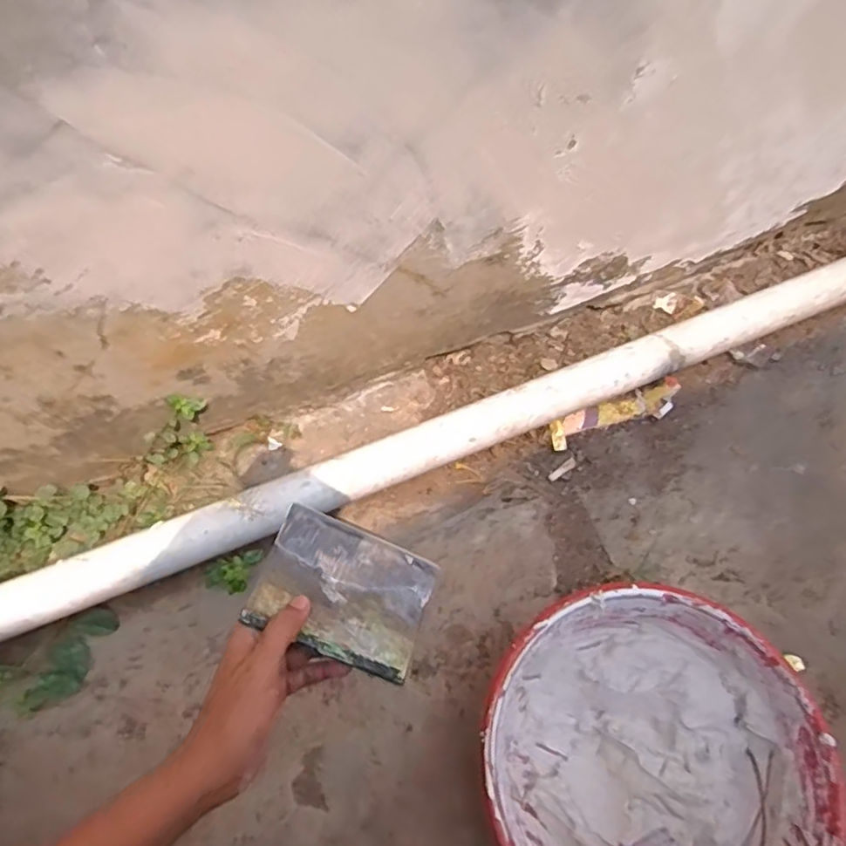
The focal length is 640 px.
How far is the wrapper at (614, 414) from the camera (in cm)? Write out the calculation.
Endpoints: (549, 439), (681, 388)
Actual size ~ 15.2 cm
Apparent size = sqrt((681 - 549)**2 + (439 - 388)**2) = 142 px
Depth = focal length * actual size / apparent size = 640 * 15.2 / 142 = 68.5 cm
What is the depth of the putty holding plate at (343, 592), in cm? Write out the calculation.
Endpoints: (264, 560), (420, 624)
Actual size ~ 11.9 cm
Apparent size = sqrt((420 - 264)**2 + (624 - 560)**2) = 169 px
Depth = focal length * actual size / apparent size = 640 * 11.9 / 169 = 45.1 cm
